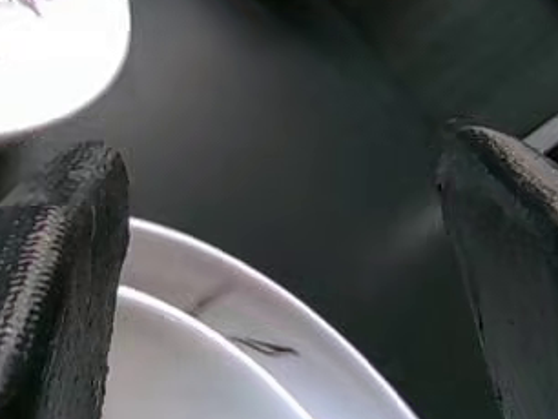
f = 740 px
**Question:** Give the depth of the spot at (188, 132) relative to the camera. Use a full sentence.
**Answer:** The distance from the camera to the spot at (188, 132) is 28.8 cm.

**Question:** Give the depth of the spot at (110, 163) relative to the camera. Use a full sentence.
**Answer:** The distance from the camera to the spot at (110, 163) is 9.4 cm.

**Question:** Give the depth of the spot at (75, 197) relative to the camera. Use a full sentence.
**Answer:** The distance from the camera to the spot at (75, 197) is 7.9 cm.

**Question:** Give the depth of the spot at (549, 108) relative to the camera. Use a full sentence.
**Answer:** The distance from the camera to the spot at (549, 108) is 57.5 cm.

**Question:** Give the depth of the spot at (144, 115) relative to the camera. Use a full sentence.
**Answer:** The distance from the camera to the spot at (144, 115) is 27.1 cm.

